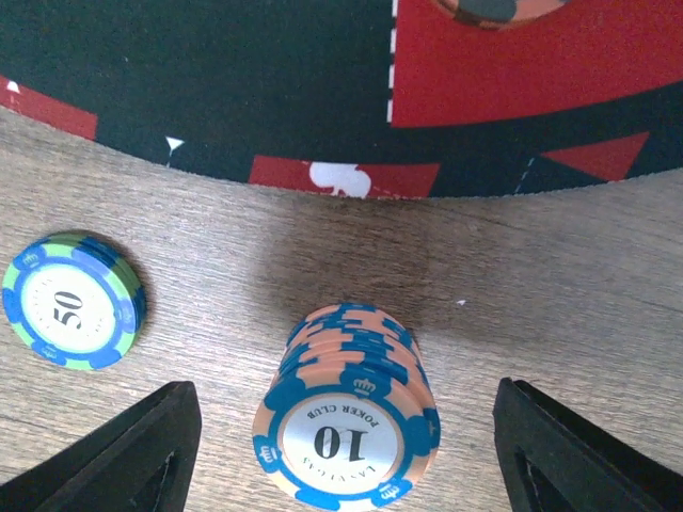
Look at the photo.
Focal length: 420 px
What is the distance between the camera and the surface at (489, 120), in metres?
Roughly 0.098 metres from the viewpoint.
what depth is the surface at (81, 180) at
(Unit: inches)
About 4.4 inches from the camera.
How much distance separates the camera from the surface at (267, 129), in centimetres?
I'd estimate 10.2 centimetres.
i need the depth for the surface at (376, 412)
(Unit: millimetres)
The camera is 88 millimetres from the surface at (376, 412).
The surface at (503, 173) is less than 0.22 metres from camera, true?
yes
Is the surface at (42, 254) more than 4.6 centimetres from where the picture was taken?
yes
